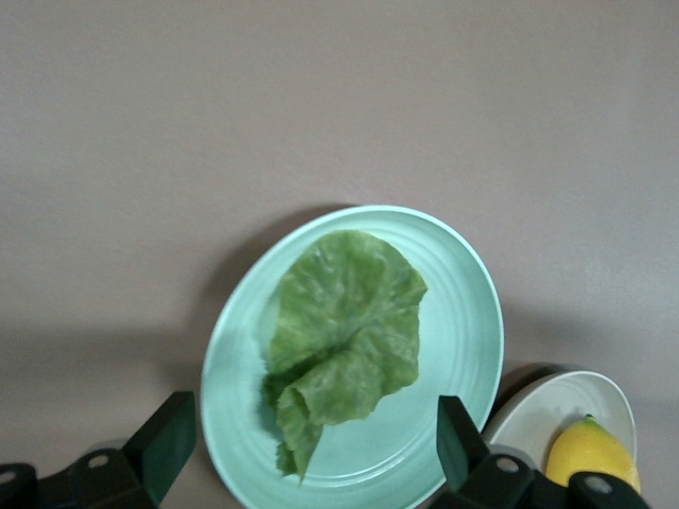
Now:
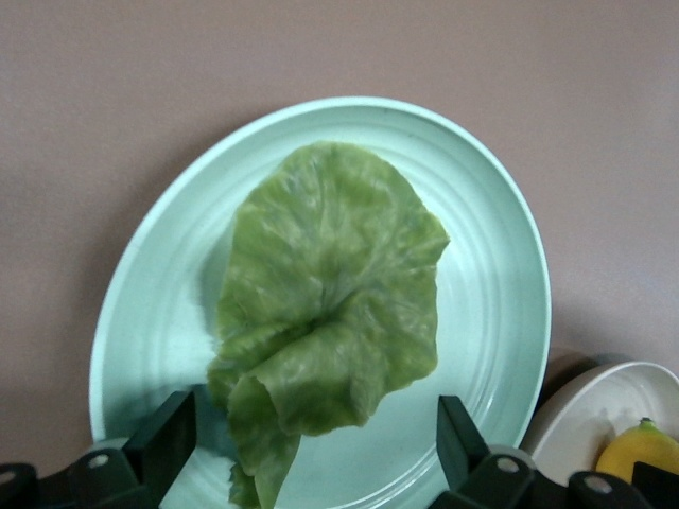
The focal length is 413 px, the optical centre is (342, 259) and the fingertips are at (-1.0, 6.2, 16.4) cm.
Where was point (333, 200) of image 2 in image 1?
[345, 267]
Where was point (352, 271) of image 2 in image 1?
[358, 314]
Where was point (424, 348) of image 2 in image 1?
[409, 365]
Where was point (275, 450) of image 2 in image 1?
[307, 434]
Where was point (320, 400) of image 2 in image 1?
[337, 402]
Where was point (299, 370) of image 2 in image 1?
[323, 383]
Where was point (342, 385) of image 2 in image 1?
[351, 392]
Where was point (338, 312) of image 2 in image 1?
[349, 343]
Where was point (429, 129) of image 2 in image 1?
[411, 218]
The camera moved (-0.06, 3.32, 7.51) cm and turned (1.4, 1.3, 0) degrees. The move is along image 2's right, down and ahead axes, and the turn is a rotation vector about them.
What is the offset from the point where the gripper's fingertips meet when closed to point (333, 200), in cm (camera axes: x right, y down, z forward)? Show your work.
In image 1: (345, 267)
Lens distortion: small
With the camera's turn undone = (345, 267) rotated by (-1.4, -1.3, 0) degrees = (336, 277)
Parallax in y = 277 - 200 = 77 px
Pixels from centre = 277 - 259 = 18 px
Depth = (focal length · move down - pixels from centre · move ahead) / parallax = (413 · 3.32 - 18 · 7.51) / 77 = (1371.16 - 135.18) / 77 = 1235.98 / 77 = 16.1 cm
Right of the camera = (x - centre x) · depth / focal length = (333 - 342) · 16.1 / 413 = -0.4 cm
Down from the camera = (y - centre y) · depth / focal length = (200 - 259) · 16.1 / 413 = -2.3 cm
Offset = (right, down, depth) - fingertips = (-0.4, -2.3, 16.1) - (-1.0, 6.2, 16.4) = (0.6, -8.5, -0.3) cm
Would the fingertips close on that exact spot? no
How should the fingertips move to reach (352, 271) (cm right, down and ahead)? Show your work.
In image 1: (358, 314)
Lens distortion: small
With the camera's turn undone = (358, 314) rotated by (-1.4, -1.3, 0) degrees = (349, 324)
Parallax in y = 324 - 271 = 53 px
Pixels from centre = 324 - 259 = 65 px
Depth = (focal length · move down - pixels from centre · move ahead) / parallax = (413 · 3.32 - 65 · 7.51) / 53 = (1371.16 - 488.15) / 53 = 883.01 / 53 = 16.7 cm
Right of the camera = (x - centre x) · depth / focal length = (352 - 342) · 16.7 / 413 = 0.4 cm
Down from the camera = (y - centre y) · depth / focal length = (271 - 259) · 16.7 / 413 = 0.5 cm
Offset = (right, down, depth) - fingertips = (0.4, 0.5, 16.7) - (-1.0, 6.2, 16.4) = (1.4, -5.7, 0.3) cm
Would the fingertips close on that exact spot? no
